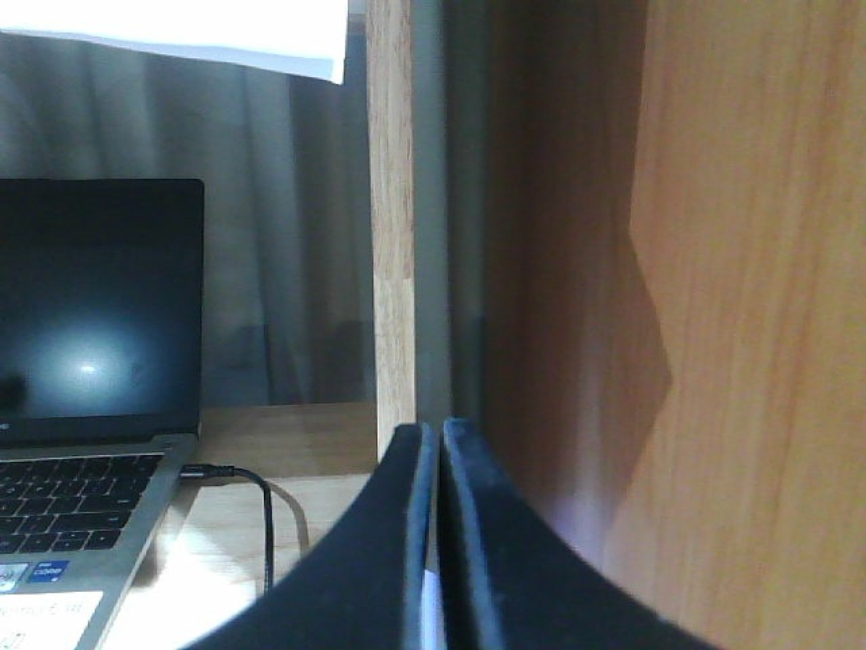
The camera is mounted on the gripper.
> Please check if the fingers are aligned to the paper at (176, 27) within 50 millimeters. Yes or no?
no
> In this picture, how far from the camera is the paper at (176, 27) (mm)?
196
